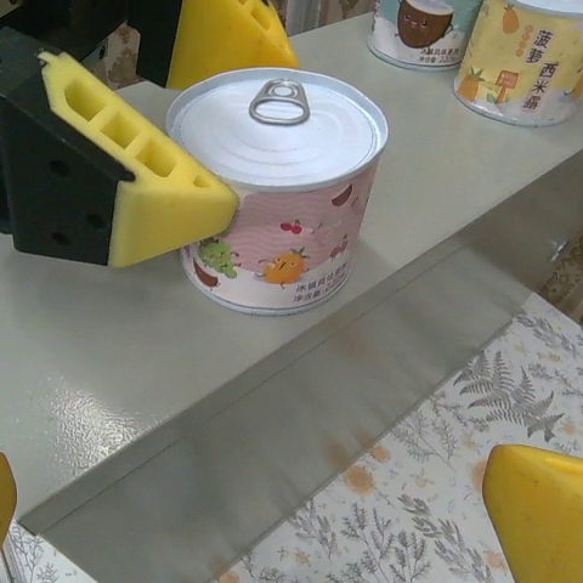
From the camera's view, which way, right or left, would the gripper need to slide to meet the yellow can at (538, 62)?

right

Would a coin placed midway between the coconut can at (422, 24) and the yellow can at (538, 62) be on the right of the yellow can at (538, 62) in the photo?

no

Reading the objects left to right like words in a sentence, does the pink can at (277, 182) come before or after the coconut can at (422, 24)?

before

Would a stick that only spans the distance from the camera to the yellow can at (538, 62) be long enough to touch the pink can at (277, 182) from the camera?

yes

